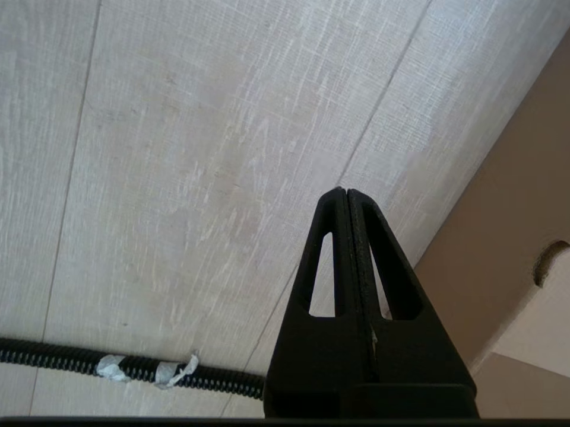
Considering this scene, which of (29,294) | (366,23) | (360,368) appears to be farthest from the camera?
(29,294)

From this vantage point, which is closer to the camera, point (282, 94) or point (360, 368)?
point (360, 368)

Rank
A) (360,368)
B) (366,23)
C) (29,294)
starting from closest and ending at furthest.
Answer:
(360,368) < (366,23) < (29,294)

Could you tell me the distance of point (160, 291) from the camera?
0.37 m

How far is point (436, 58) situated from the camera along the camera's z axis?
0.879 ft

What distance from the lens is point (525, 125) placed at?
0.26 m

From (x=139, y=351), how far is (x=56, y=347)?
80mm

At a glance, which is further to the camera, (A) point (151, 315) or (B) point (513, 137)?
(A) point (151, 315)

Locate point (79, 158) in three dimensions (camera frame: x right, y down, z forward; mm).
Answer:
(-161, -43, 314)

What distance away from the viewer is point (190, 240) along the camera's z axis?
13.42 inches

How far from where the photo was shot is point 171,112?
29.4 cm

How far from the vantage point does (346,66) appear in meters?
0.27

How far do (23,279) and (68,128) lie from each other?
0.16 meters

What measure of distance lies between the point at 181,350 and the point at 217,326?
5.2 cm

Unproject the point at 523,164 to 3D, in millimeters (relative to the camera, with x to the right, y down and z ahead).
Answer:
(160, -33, 247)

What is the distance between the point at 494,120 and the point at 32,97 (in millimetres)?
342

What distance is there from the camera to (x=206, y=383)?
40.0 cm

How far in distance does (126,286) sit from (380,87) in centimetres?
28.3

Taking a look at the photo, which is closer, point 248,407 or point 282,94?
point 282,94

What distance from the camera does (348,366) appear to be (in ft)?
0.23

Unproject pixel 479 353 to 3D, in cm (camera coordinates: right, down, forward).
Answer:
(11.9, 8.5, 22.5)

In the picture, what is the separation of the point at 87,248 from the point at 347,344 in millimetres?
330

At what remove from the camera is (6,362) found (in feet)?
1.29
